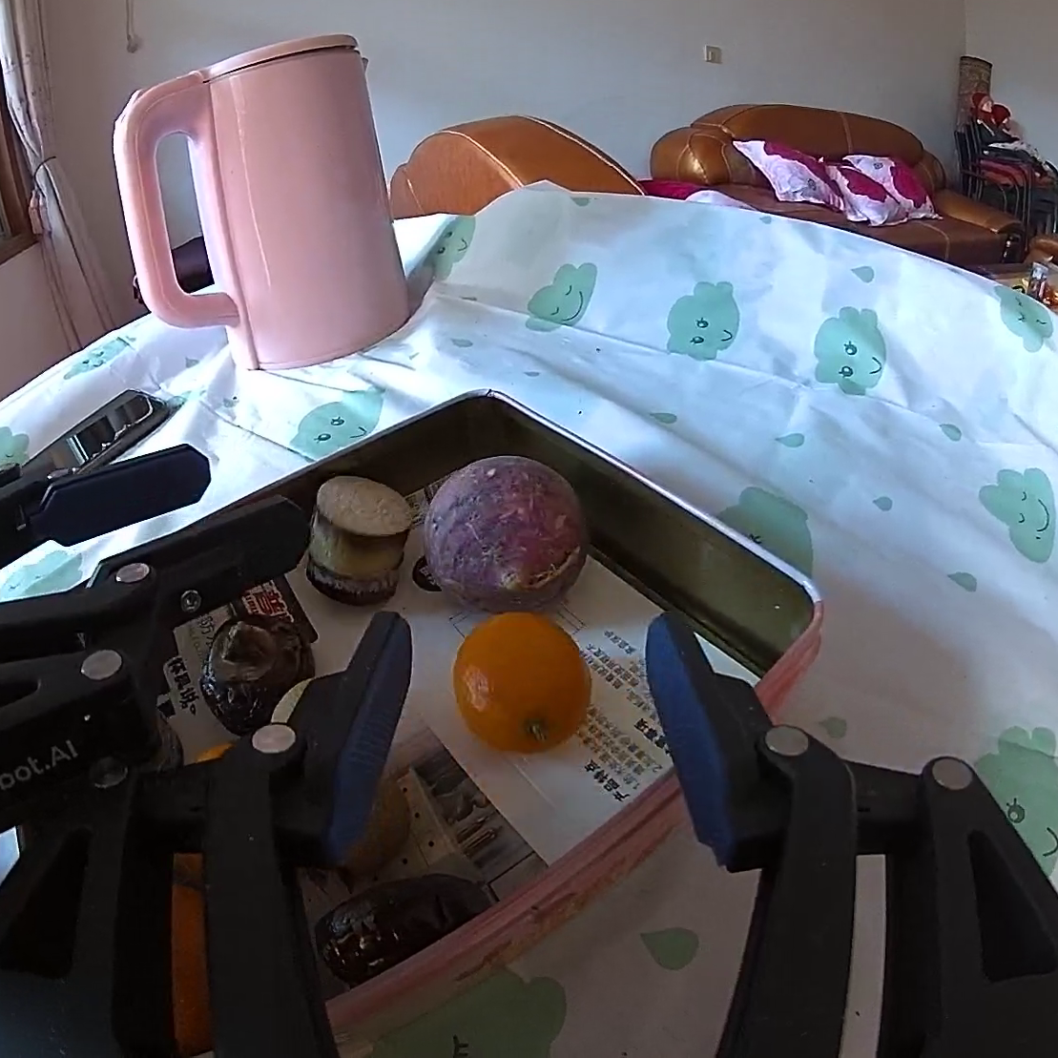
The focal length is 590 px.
Assuming grippers parked at each side edge of the image and the closer one picks things up, will the left gripper pick up the pink jug?
Yes.
If a flashlight at the orange @ <520, 676> were aimed straight at the pink jug, which way across the photo would its beam point, right or left?
Left.
After mirroring the image left-to-right, which would appear higher, the pink jug or the orange @ <520, 676>?
The pink jug.
Leaving out the nearer of the orange @ <520, 676> and the pink jug to the camera, is the orange @ <520, 676> the one left?
No.
A gripper starting at the camera moves straight at a fixed speed. Which of the pink jug or the orange @ <520, 676> takes more time to reach?
The pink jug.
If the photo were a map with north at the top, would the orange @ <520, 676> be south of the pink jug?
Yes.
